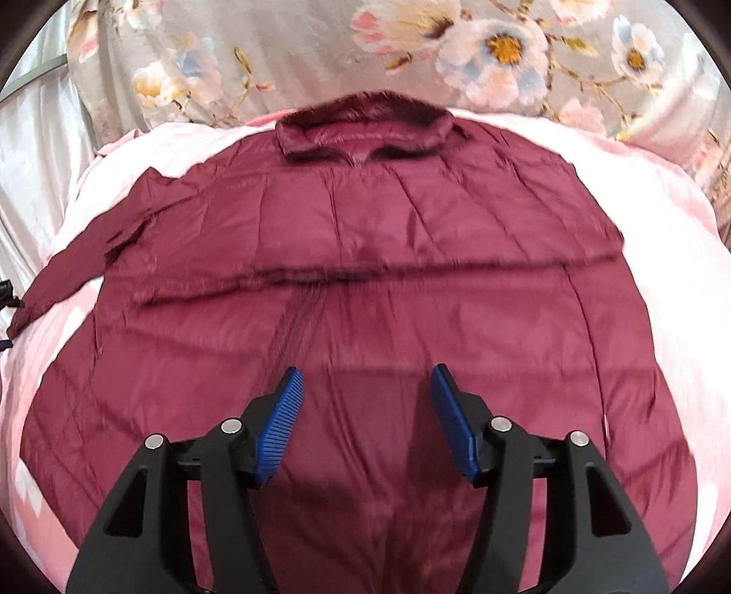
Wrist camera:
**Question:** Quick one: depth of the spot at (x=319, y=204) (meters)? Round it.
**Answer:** It's about 0.23 meters away.

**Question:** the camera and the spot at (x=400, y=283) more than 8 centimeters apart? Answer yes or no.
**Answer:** Yes.

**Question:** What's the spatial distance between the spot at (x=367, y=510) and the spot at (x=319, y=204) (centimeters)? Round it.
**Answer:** It comes to 22 centimeters.

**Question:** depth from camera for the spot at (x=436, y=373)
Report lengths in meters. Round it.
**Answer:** Depth: 0.11 meters.

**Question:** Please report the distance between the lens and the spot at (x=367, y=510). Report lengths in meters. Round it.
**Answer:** 0.09 meters from the camera.

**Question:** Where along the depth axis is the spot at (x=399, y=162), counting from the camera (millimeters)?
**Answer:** The spot at (x=399, y=162) sits about 267 millimeters away.

